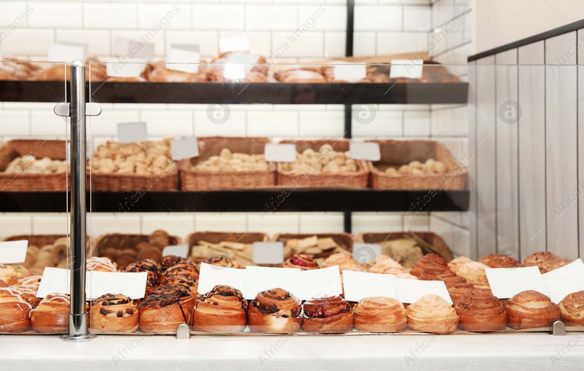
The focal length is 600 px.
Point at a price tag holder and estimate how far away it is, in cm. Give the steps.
Position in the image: (514, 281)
Opposite edges: (489, 281), (543, 280)
Size in pixels = √((543 − 489)² + (281 − 280)²) = 54 px
Actual size ≈ 9.7 cm
Distance from the camera = focal length × actual size / size in pixels = 600 × 9.7 / 54 = 107.8 cm
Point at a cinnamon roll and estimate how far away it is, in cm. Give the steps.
Position in the image: (221, 311)
Opposite edges: (192, 321), (247, 302)
Size in pixels = √((247 − 192)² + (321 − 302)²) = 58 px
Actual size ≈ 9.4 cm
Distance from the camera = focal length × actual size / size in pixels = 600 × 9.4 / 58 = 97.2 cm
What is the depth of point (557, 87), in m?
1.12
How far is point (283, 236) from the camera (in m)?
1.18
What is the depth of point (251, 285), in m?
1.04
